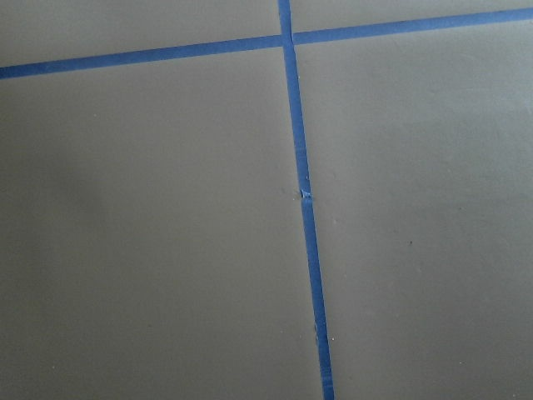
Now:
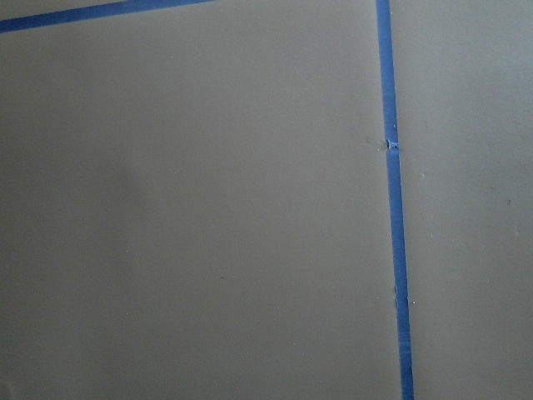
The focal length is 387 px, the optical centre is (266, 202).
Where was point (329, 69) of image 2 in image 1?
[246, 127]
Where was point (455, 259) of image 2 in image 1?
[367, 297]
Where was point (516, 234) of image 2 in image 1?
[419, 271]
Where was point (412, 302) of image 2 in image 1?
[331, 339]
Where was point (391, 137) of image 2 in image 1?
[304, 188]
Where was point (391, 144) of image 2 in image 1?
[305, 194]
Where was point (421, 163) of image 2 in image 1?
[333, 211]
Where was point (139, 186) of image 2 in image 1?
[65, 239]
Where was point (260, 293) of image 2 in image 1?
[188, 339]
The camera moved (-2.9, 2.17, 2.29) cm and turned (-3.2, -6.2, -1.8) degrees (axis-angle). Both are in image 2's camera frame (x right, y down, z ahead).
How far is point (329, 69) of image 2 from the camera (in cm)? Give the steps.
Match in image 1: (246, 127)
Lens distortion: small
Corrected for the turn = (246, 127) rotated by (3.2, 6.2, 1.8) degrees = (291, 104)
Parallax in x = 291 - 329 = -38 px
Pixels from centre = 291 - 266 = 25 px
Depth = (focal length * move right - pixels from centre * move ahead) / parallax = (387 * (-2.9) - 25 * 2.29) / (-38) = (-1122.3 - 57.25) / (-38) = -1179.55 / (-38) = 31.0 cm
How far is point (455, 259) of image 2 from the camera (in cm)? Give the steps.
Match in image 1: (367, 297)
Lens distortion: small
Corrected for the turn = (367, 297) rotated by (3.2, 6.2, 1.8) degrees = (409, 281)
Parallax in x = 409 - 455 = -46 px
Pixels from centre = 409 - 266 = 143 px
Depth = (focal length * move right - pixels from centre * move ahead) / parallax = (387 * (-2.9) - 143 * 2.29) / (-46) = (-1122.3 - 327.47) / (-46) = -1449.77 / (-46) = 31.5 cm
